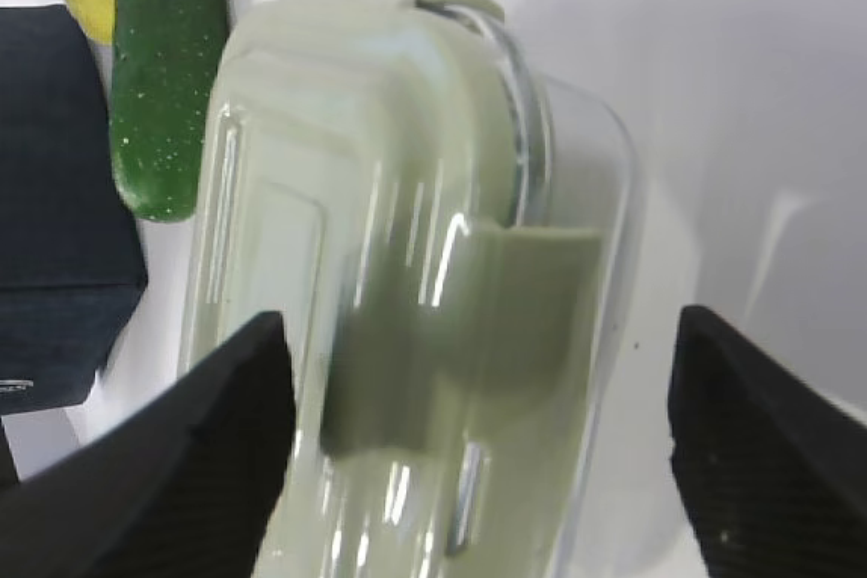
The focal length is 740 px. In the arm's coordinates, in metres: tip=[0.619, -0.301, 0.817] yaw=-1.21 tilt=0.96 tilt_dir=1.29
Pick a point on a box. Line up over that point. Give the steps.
Box: pixel (407, 307)
Where the gripper would land: (476, 358)
Offset right in the image ≈ 0.004 m
Offset up in the image ≈ 0.009 m
Image right, in the arm's axes = (cos(yaw), sin(yaw)) = (cos(-1.21), sin(-1.21)) = (0.353, -0.936)
Image up, in the arm's axes = (-sin(yaw), cos(yaw)) = (0.936, 0.353)
Move = offset right * image right + offset up * image up = 0.004 * (0.353, -0.936) + 0.009 * (0.936, 0.353) = (0.010, -0.001) m
Target = tip + move = (0.619, -0.301) + (0.010, -0.001) = (0.629, -0.302) m
Distance to move = sqrt(0.010^2 + (-0.001)^2) = 0.010 m
Already lined up (within 0.02 m)? 0.010 < 0.02, so yes
